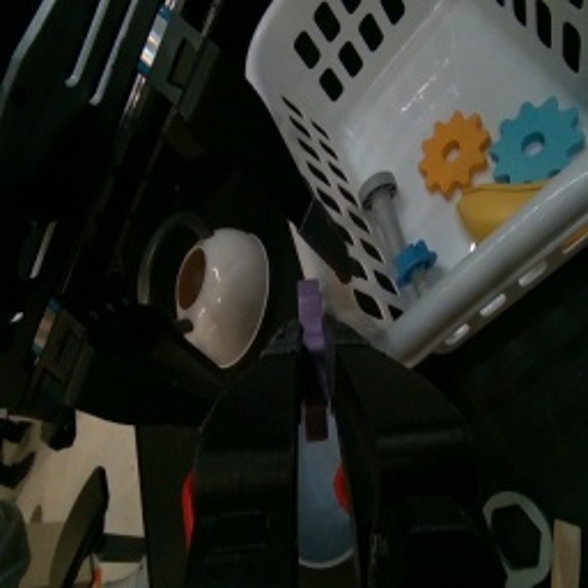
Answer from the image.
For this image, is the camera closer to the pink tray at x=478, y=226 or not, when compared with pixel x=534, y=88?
I don't see any pink tray in this image.
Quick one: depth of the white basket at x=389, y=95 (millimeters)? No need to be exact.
368 mm
